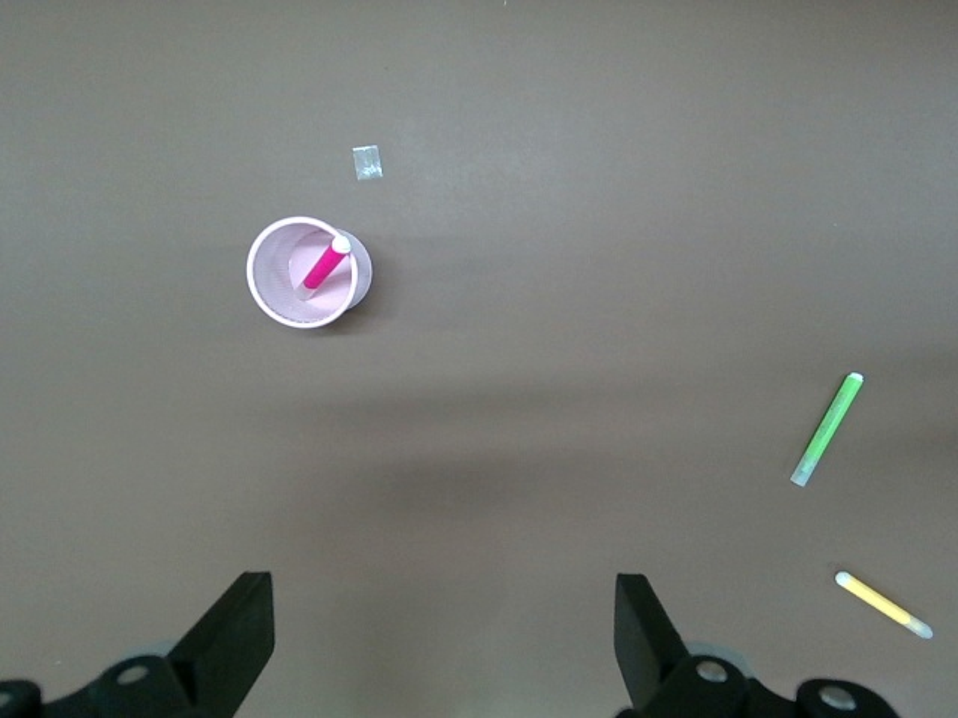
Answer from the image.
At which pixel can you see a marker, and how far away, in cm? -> (x=324, y=268), 50.9 cm
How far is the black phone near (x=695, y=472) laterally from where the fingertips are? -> not found
